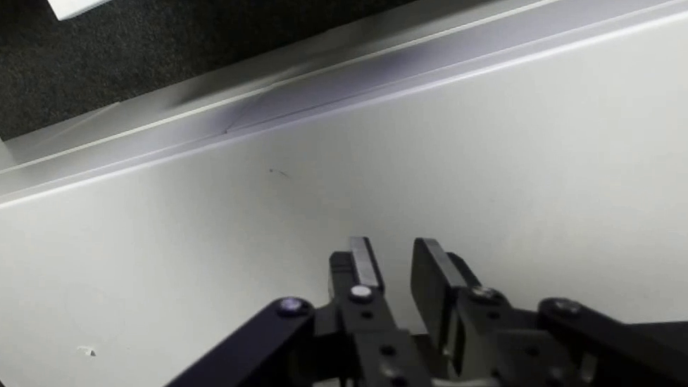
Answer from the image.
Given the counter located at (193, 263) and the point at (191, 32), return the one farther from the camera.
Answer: the point at (191, 32)
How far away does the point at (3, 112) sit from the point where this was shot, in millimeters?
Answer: 1515 mm
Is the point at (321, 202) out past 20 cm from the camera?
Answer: yes
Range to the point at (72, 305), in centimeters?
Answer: 58.3 cm
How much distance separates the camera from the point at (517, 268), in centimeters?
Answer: 47.3 cm
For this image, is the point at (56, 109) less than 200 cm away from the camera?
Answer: yes
